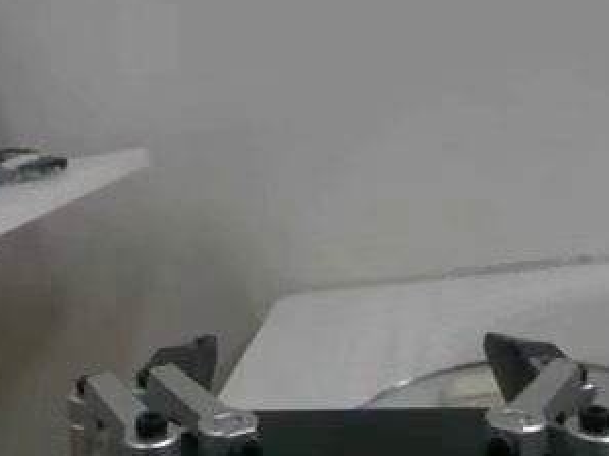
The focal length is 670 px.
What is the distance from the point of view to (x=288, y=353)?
65.6cm

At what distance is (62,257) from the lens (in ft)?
2.85

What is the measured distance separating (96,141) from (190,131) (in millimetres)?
122

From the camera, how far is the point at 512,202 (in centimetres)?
73.5

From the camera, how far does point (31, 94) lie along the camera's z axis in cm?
81.2

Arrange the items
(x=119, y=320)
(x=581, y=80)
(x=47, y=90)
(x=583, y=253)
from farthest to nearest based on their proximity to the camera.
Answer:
1. (x=119, y=320)
2. (x=47, y=90)
3. (x=583, y=253)
4. (x=581, y=80)

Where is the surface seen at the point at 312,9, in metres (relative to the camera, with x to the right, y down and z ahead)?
(0.009, -0.238, 0.715)

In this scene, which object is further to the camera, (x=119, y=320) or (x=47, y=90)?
(x=119, y=320)

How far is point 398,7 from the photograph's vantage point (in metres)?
0.70

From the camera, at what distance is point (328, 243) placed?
0.79 m

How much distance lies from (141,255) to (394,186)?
1.076 ft

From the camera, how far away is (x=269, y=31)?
2.401 ft

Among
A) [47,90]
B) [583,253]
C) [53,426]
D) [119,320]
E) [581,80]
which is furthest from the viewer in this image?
[53,426]

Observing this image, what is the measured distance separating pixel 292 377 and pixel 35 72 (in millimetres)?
491

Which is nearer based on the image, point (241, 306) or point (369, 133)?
point (369, 133)

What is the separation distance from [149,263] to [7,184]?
265 mm

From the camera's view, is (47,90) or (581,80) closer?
(581,80)

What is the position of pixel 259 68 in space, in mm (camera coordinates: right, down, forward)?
(-50, -180, 746)

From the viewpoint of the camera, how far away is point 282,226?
31.37 inches

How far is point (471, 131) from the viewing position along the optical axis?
28.35 inches

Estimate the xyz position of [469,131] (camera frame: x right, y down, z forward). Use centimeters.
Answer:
(18.0, -10.5, 72.1)

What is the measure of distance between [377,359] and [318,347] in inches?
2.71

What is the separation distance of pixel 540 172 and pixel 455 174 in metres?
0.09
